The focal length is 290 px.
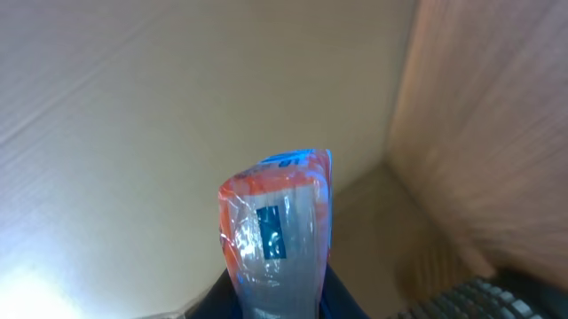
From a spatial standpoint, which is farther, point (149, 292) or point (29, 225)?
point (149, 292)

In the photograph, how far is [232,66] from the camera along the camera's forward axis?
234 millimetres

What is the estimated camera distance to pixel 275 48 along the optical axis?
0.244 m

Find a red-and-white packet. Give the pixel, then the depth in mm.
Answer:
(277,231), 68 mm

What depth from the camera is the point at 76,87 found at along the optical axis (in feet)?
0.587

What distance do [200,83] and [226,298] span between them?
199mm

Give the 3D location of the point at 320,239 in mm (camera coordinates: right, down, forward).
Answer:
(10, 20, 70)

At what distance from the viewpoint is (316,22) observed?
24.5 cm

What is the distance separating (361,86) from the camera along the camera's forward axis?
38.4cm

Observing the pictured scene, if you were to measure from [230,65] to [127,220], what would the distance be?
239 mm

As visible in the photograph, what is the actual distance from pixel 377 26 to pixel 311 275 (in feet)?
0.959

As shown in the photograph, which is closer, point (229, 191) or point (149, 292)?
point (229, 191)

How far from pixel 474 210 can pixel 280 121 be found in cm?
35.1

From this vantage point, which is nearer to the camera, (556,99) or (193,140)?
(556,99)

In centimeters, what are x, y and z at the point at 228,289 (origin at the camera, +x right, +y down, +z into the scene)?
(-1.2, 3.1, 6.7)

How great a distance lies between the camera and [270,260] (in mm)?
68

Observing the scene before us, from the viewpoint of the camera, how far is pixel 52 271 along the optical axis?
0.352 metres

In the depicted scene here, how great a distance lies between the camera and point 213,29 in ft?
0.646
